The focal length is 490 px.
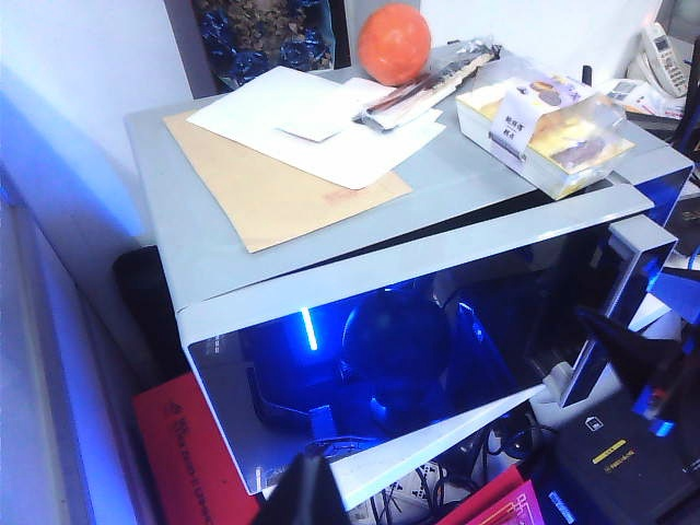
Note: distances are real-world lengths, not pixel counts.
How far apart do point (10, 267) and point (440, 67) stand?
0.538m

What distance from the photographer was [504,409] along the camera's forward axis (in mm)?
583

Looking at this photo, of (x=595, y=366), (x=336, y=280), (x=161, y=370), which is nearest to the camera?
(x=336, y=280)

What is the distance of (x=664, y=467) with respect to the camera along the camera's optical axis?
743 millimetres

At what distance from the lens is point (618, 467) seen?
74.8cm

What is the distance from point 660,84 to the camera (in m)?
1.010

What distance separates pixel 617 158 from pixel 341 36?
0.461m

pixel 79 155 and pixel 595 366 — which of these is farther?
pixel 79 155

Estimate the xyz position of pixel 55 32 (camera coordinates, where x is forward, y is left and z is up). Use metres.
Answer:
(0.674, 0.413, 0.314)

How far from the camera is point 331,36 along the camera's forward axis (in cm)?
70.5

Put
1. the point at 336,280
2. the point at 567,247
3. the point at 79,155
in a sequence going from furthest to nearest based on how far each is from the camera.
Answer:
1. the point at 79,155
2. the point at 567,247
3. the point at 336,280

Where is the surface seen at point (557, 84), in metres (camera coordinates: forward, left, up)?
(0.401, -0.159, 0.144)

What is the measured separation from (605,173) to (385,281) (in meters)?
0.209

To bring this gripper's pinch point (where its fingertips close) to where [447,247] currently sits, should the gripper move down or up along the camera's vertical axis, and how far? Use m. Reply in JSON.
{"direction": "up", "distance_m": 0.050}

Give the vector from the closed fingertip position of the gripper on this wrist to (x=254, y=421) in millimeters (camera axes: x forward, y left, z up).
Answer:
(298, 74, -87)

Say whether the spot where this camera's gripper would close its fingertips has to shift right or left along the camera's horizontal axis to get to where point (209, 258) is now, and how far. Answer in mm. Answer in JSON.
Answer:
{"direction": "left", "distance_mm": 99}

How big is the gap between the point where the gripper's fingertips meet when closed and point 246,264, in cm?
27.3

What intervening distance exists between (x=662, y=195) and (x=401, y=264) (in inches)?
10.43

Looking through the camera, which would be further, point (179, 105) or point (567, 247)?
point (179, 105)

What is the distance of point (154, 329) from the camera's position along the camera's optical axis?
99.1 cm

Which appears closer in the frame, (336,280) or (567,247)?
(336,280)

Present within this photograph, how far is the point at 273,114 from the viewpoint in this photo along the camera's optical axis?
499 mm

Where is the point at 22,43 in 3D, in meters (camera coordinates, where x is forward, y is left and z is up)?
(0.663, 0.451, 0.295)

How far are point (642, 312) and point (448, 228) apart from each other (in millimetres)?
407

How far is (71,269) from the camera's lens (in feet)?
2.925

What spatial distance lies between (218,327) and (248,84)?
1.085 feet

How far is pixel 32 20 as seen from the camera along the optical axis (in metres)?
0.652
